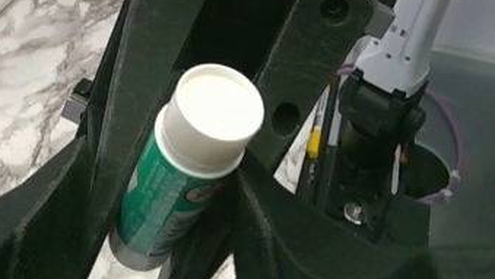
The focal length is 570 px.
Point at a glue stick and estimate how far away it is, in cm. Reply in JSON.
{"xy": [205, 127], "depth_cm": 10.6}
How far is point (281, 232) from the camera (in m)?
0.086
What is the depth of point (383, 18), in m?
0.174
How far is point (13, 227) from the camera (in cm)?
8.9
